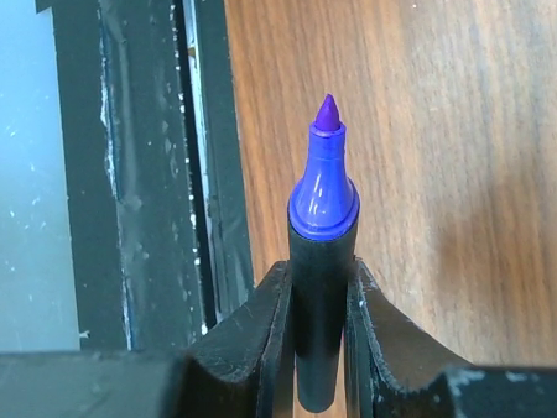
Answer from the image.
How much distance separates the camera from the point at (x=239, y=48)?
28.2 centimeters
quick check: the point at (x=240, y=17) or the point at (x=426, y=358) closer to cam?
the point at (x=426, y=358)
Would you say the point at (x=324, y=256) is behind the point at (x=50, y=94), depth-wise, from the camera's view? (Y/N)
N
Say the depth of the point at (x=5, y=303).
39.8 centimeters
Let me know the depth of the point at (x=290, y=111).
26.4 centimeters
